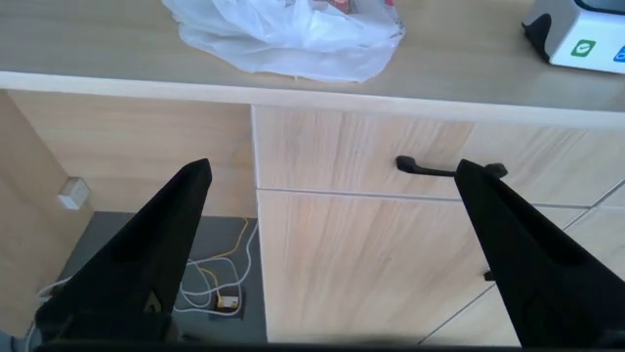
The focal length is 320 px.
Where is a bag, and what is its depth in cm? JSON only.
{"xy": [293, 39], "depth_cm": 24.5}
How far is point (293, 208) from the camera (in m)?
0.415
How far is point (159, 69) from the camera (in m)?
0.300
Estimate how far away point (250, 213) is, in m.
1.203
